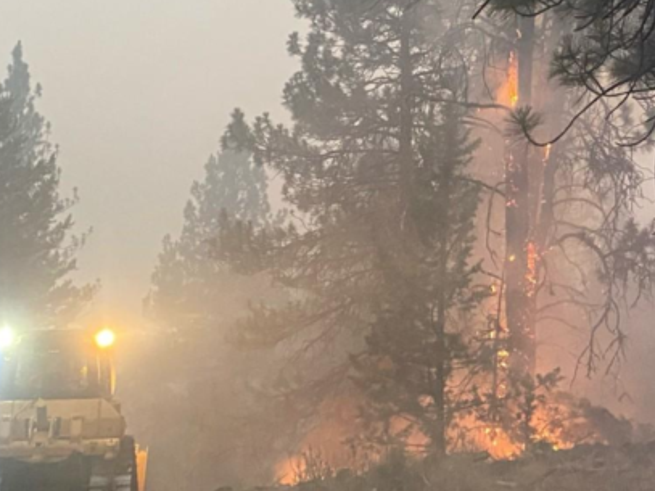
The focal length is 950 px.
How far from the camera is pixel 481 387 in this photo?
55.0 feet

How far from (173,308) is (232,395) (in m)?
18.9

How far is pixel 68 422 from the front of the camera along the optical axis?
1311 centimetres

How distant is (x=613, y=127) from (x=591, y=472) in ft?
36.6

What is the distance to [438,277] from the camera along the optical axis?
46.1 feet

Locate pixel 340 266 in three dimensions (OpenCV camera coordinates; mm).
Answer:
(271, 410, 18598)

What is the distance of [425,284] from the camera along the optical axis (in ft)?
46.0

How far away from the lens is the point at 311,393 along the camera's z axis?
58.4 ft

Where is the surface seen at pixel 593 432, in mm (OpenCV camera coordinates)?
(5144, 3614, 18074)

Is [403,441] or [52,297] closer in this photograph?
[403,441]

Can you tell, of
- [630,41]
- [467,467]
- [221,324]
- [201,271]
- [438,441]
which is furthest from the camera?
[201,271]

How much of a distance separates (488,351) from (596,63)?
9816mm

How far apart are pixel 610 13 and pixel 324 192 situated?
14124 millimetres

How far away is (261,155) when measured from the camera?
66.8 ft

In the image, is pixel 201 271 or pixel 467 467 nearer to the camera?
pixel 467 467

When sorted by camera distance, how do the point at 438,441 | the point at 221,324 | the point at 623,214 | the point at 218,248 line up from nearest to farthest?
1. the point at 438,441
2. the point at 218,248
3. the point at 623,214
4. the point at 221,324

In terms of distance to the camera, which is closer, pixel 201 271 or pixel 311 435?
pixel 311 435

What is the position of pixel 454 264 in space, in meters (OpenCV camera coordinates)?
(1.98, 0.30, 14.69)

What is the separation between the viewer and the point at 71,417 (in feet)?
43.1

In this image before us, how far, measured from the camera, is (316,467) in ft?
43.1

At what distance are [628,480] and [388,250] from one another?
5.79 m

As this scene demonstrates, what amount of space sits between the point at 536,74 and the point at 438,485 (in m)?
14.6

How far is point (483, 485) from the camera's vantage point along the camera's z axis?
10309 mm
